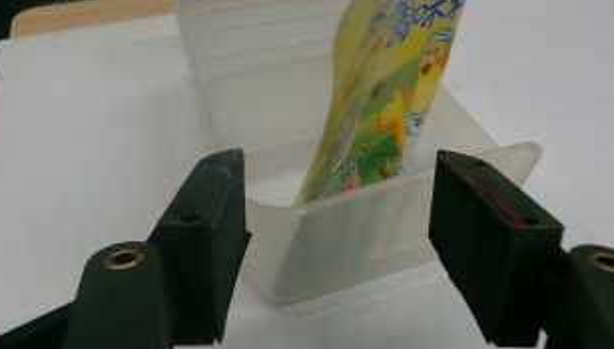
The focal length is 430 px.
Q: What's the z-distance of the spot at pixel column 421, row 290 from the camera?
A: 22.4 cm
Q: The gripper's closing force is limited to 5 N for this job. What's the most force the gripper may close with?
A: The gripper may close with at most 5 N.
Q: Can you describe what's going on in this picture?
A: A colourful, mostly yellow packet stands in a translucent plastic container on a white tabletop. Two dark gripper fingers reach in from the bottom of the view, one on each side of the container's front.
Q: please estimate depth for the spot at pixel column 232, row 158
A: 10.0 cm
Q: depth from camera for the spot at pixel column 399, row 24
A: 17.1 cm
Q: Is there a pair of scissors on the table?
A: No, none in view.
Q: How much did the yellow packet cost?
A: Can't tell from the photo.
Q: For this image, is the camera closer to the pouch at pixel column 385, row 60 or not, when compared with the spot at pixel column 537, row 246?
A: nope
